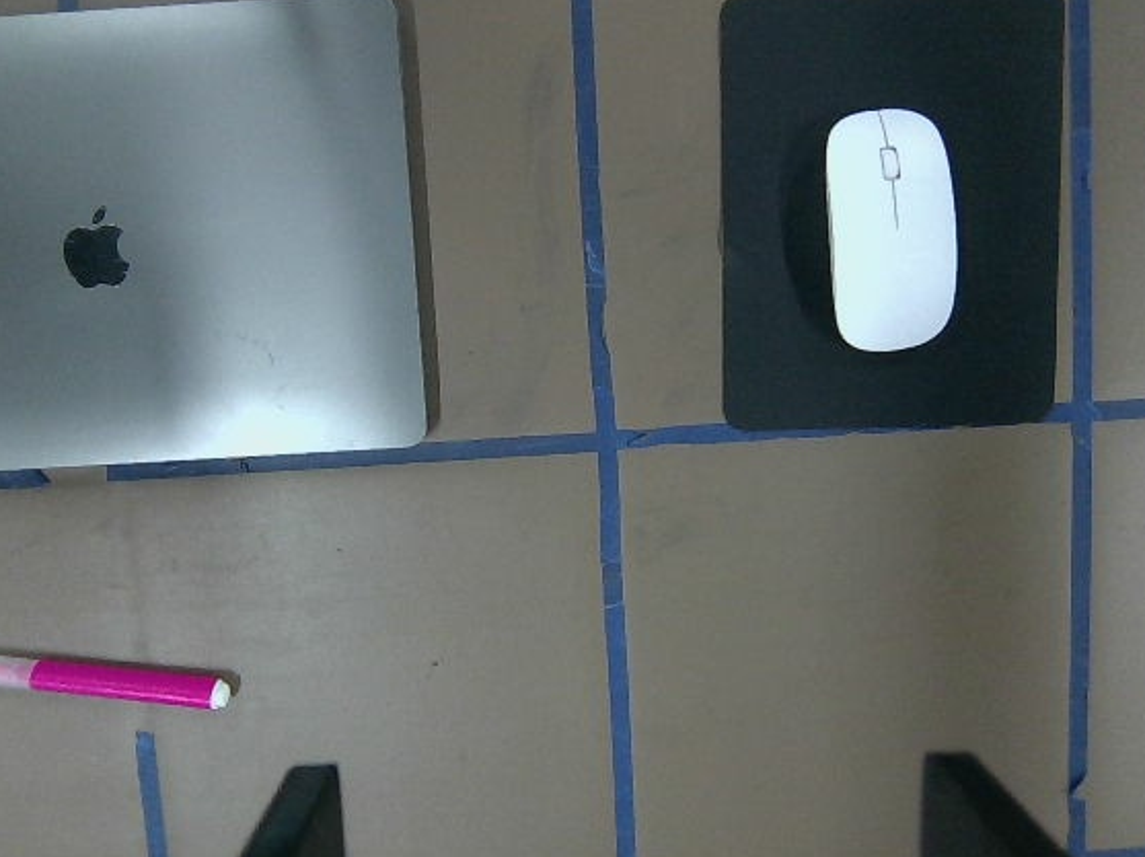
[request] If a marble started at the mouse and rolled straight toward the right edge of the photo, would it cross the photo's centre line?
[reply] No.
[request] Trimming the picture from its right side, which would disappear sooner: the mouse or the notebook?
[reply] The mouse.
[request] If the camera wanted to lean toward the notebook, which way would it lean, left or right?
[reply] Left.
